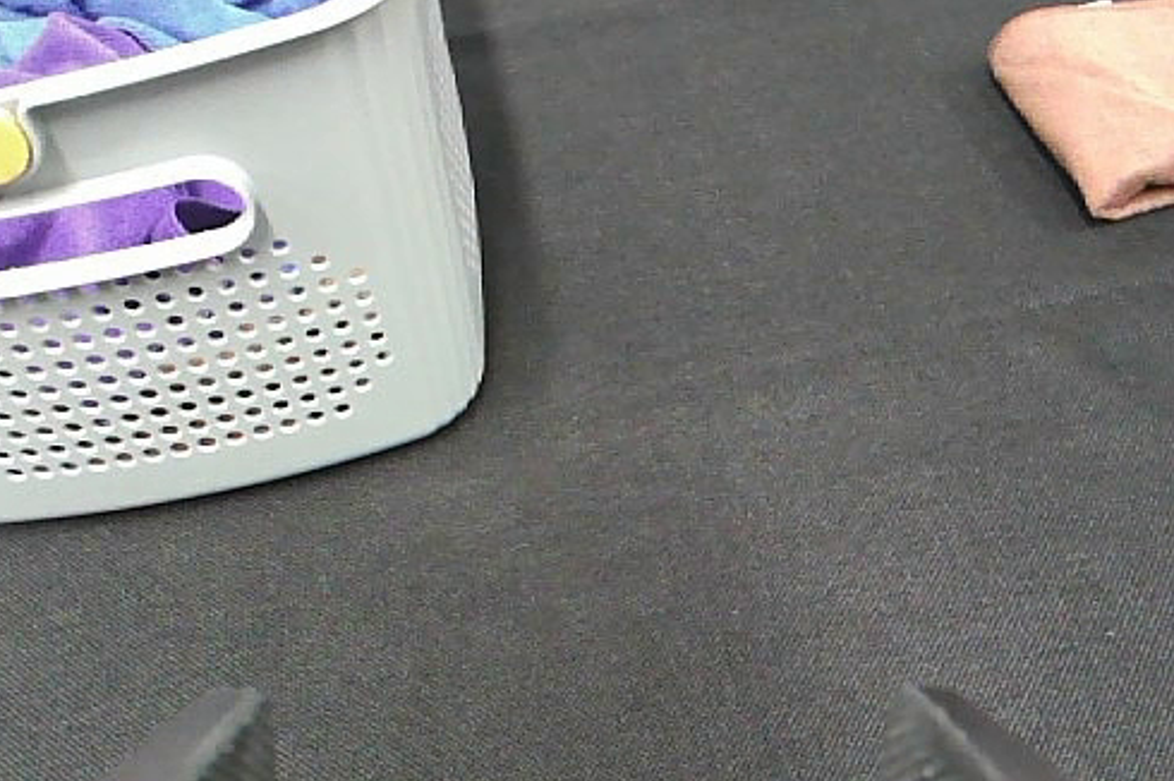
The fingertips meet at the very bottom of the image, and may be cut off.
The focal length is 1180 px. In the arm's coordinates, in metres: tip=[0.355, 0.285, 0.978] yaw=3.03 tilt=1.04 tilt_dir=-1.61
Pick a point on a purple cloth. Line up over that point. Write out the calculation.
Purple cloth: pixel (183, 209)
Going straight down, the gripper lands: below the image
Gap right in the image: about -0.137 m
Gap up in the image: about 0.250 m
Image right, in the arm's axes = (cos(yaw), sin(yaw)) = (cos(3.03), sin(3.03)) = (-0.994, 0.111)
Image up, in the arm's axes = (-sin(yaw), cos(yaw)) = (-0.111, -0.994)
Move = gap right * image right + gap up * image up = -0.137 * (-0.994, 0.111) + 0.250 * (-0.111, -0.994) = (0.108, -0.264) m
Goal = tip + move = (0.355, 0.285) + (0.108, -0.264) = (0.463, 0.021) m
Length of the move = sqrt(0.108^2 + (-0.264)^2) = 0.285 m
Lined up before the move (within 0.02 m)? 0.285 >= 0.02, so no
